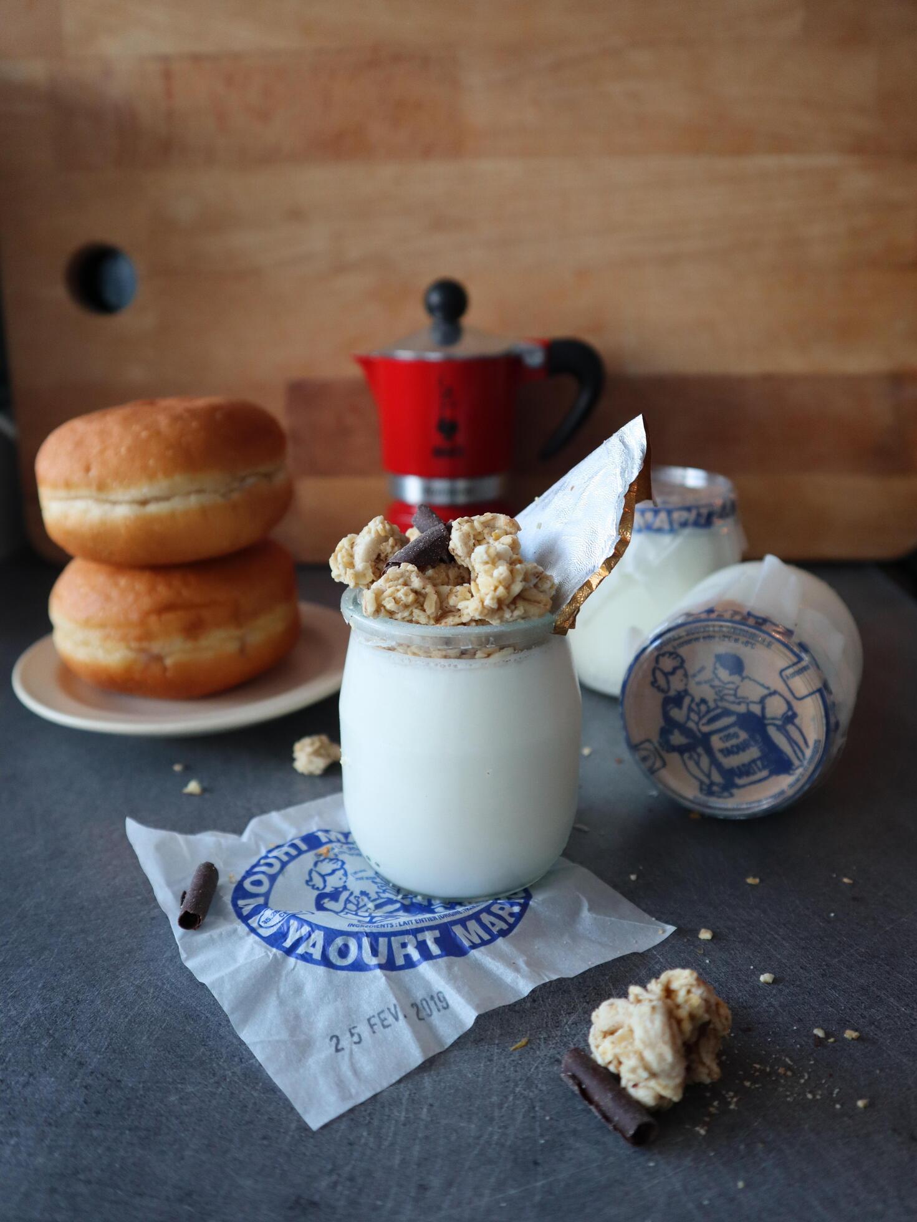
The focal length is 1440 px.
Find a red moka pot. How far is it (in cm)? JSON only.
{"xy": [463, 407], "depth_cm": 66.1}
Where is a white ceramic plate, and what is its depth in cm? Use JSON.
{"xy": [188, 715], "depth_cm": 52.8}
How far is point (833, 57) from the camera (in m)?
0.68
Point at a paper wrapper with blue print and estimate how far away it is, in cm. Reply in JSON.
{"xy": [365, 948], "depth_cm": 41.6}
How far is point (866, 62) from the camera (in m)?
0.67
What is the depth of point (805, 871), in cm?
45.9
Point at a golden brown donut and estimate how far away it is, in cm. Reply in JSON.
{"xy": [163, 479], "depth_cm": 51.1}
